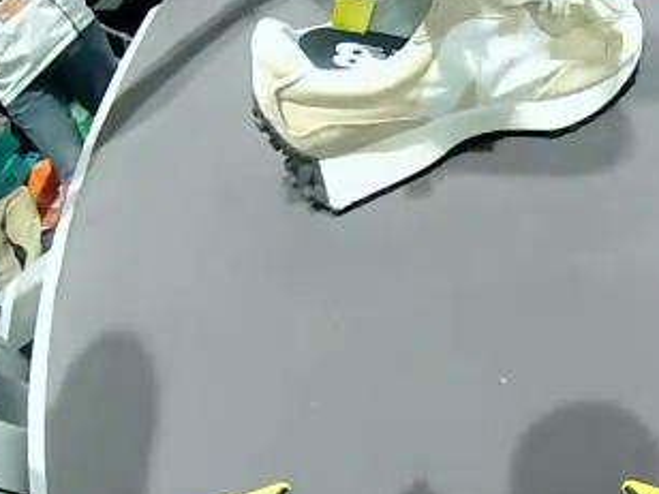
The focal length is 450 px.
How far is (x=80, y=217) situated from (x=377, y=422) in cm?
40.2

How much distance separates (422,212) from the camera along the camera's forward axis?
0.893ft

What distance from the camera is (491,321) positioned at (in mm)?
218

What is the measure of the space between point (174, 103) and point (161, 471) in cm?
39.4

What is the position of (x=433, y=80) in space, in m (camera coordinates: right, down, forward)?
(0.052, -0.094, 0.236)

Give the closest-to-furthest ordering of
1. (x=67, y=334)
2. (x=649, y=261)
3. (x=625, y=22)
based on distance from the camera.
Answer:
(x=649, y=261) < (x=625, y=22) < (x=67, y=334)

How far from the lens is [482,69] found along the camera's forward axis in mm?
236

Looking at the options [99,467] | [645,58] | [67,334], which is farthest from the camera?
[67,334]

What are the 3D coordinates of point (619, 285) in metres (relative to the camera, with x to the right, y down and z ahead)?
(0.149, 0.016, 0.201)

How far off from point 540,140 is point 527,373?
162 millimetres

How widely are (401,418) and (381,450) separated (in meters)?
0.02

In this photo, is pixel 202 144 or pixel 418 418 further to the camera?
pixel 202 144

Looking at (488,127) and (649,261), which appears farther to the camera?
(488,127)

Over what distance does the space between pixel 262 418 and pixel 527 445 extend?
0.14 m

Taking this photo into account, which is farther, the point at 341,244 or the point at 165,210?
the point at 165,210

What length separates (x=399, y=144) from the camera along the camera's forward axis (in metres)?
0.27

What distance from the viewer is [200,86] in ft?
1.61

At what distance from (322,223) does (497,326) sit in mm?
133

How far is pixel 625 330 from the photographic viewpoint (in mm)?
187

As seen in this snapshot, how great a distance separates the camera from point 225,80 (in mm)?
473

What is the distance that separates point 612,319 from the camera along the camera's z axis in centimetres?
19.3

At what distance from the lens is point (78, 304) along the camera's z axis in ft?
1.20

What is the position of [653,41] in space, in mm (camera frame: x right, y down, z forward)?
(268, -205, 304)
